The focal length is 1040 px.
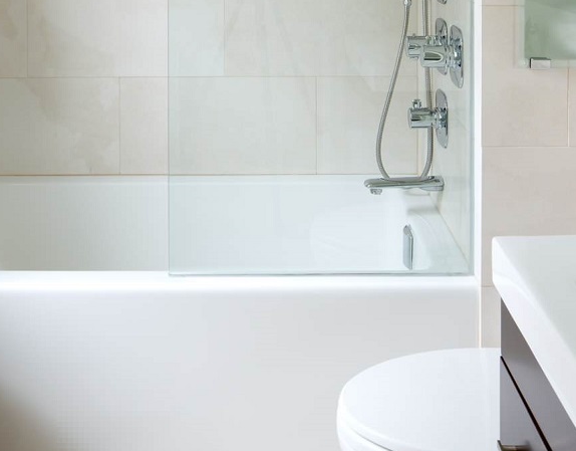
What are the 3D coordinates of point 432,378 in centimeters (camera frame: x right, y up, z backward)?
(27, -28, -194)

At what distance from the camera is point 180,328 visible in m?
2.41

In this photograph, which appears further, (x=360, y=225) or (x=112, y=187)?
(x=112, y=187)

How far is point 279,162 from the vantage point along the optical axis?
2462mm

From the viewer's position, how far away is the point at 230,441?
2462 millimetres

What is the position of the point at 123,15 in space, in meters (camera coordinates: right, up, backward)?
(-0.52, 0.66, -3.29)

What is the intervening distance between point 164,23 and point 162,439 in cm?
142

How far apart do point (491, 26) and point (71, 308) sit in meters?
1.15

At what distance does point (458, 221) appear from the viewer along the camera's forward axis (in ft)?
8.27

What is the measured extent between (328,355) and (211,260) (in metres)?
0.35

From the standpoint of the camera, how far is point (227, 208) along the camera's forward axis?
246 cm

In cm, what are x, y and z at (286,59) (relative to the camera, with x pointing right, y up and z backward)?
(0, 39, -244)

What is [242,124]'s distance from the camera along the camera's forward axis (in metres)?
2.47

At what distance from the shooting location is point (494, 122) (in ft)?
7.88

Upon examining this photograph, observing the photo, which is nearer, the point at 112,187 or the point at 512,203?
the point at 512,203

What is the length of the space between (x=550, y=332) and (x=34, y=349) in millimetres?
1550

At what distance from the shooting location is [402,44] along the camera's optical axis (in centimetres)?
244

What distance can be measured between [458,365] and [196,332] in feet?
2.23

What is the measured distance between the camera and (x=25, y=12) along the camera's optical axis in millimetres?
3285

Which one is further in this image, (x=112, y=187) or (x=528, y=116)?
(x=112, y=187)

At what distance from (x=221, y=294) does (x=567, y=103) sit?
2.98 feet
